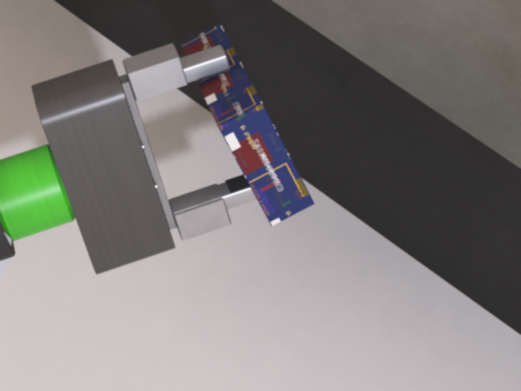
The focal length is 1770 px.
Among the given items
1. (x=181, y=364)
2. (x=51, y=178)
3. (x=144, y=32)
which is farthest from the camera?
(x=144, y=32)

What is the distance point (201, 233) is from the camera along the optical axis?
133.8 cm

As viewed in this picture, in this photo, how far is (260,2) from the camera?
4.885ft

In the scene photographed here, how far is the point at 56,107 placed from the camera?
126.0 cm

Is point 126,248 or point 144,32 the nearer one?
point 126,248

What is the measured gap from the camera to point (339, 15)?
105.06 inches

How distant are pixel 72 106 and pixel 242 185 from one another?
0.502 feet

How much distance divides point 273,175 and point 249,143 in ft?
0.103

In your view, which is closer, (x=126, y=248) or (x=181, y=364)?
(x=126, y=248)

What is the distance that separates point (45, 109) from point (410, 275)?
1.516 ft

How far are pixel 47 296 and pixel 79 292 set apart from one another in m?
0.029

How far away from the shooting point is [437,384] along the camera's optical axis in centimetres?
154.1

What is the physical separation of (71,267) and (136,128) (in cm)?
34.3

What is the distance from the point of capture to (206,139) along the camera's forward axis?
65.99 inches

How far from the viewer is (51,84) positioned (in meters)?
1.286

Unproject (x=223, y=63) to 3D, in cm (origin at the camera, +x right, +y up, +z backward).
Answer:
(-2.7, 9.5, -128.7)

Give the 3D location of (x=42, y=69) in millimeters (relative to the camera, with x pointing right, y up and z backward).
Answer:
(-212, 122, -1723)

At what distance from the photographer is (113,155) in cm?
128.0

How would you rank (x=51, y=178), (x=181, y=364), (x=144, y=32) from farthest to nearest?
(x=144, y=32), (x=181, y=364), (x=51, y=178)

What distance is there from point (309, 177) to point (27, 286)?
0.909 feet

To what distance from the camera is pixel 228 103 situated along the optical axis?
1252 mm

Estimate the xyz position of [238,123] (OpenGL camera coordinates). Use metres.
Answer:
(-0.016, 0.050, -1.231)
